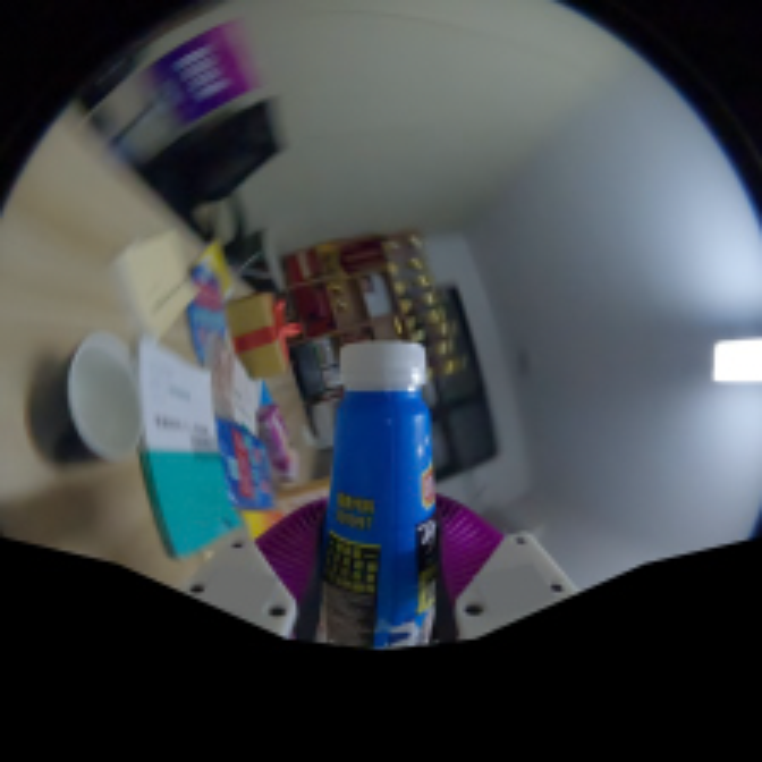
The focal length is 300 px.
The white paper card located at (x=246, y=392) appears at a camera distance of six hundred forty-nine millimetres.
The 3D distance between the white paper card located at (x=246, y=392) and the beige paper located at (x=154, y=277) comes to three hundred seventy-eight millimetres.
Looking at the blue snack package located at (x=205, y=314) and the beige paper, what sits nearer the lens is the beige paper.
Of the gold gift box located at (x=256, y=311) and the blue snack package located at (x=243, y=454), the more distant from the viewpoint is the gold gift box.
